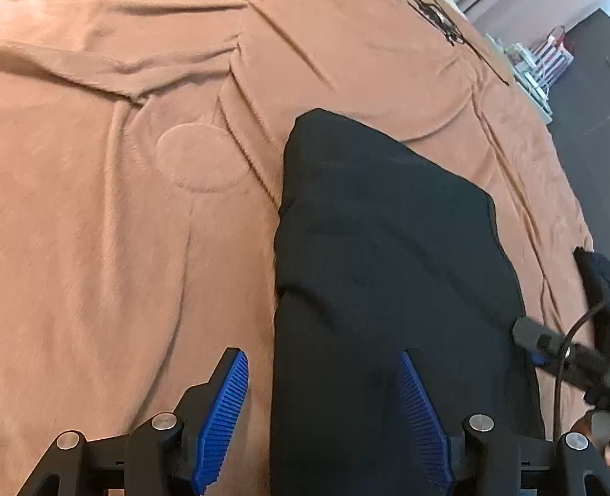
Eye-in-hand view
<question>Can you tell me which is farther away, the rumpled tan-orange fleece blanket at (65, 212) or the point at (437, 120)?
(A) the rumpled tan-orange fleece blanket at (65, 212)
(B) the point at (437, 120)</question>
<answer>B</answer>
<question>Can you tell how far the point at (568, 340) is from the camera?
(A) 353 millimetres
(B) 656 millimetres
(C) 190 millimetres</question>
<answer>C</answer>
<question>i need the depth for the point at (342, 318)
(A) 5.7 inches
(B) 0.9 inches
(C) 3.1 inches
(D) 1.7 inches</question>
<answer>A</answer>
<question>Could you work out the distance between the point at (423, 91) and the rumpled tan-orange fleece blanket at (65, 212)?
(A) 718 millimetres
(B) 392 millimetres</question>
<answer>B</answer>
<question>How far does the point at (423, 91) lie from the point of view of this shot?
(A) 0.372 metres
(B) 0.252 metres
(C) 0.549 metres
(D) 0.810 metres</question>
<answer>A</answer>
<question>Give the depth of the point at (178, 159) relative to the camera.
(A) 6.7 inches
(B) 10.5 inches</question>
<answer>A</answer>
